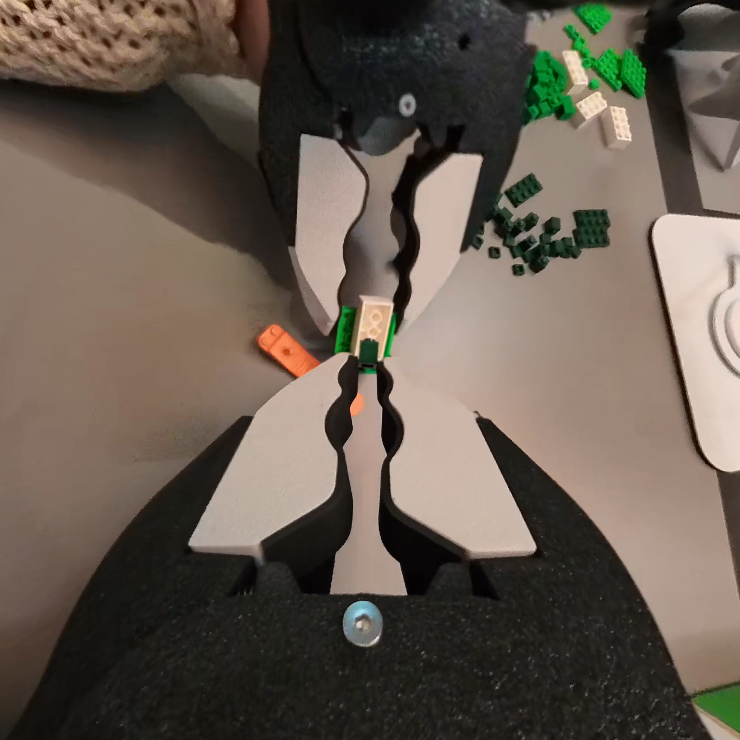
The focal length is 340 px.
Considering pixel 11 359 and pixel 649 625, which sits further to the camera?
pixel 11 359

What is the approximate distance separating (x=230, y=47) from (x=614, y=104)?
1.171 ft

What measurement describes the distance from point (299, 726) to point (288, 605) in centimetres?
1.3

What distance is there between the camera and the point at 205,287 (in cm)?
20.3

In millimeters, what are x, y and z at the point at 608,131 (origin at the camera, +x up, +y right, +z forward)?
(210, 210, 318)

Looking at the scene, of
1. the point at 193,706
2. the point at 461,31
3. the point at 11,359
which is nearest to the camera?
the point at 193,706

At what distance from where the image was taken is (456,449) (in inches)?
3.31

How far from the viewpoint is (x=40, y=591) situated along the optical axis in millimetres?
155

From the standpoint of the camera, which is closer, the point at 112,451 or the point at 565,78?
the point at 112,451

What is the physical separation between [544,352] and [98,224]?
29.6 cm

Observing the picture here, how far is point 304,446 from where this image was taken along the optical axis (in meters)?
0.08

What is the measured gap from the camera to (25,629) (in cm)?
15.0

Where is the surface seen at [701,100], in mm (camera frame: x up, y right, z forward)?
(256, 317, 346)

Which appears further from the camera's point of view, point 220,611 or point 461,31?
point 461,31

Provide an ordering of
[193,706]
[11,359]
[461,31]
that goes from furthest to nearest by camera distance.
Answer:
[11,359]
[461,31]
[193,706]

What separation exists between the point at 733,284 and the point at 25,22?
1.660 feet

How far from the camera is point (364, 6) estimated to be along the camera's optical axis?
0.345 feet

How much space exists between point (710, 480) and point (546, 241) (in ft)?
0.77

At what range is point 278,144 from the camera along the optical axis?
0.12m

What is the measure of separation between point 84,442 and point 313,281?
143 mm

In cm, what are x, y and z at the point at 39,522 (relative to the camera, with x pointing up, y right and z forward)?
(-7.4, -15.9, 16.0)

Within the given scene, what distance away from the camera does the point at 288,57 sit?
0.367 ft

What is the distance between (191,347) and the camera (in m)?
0.19
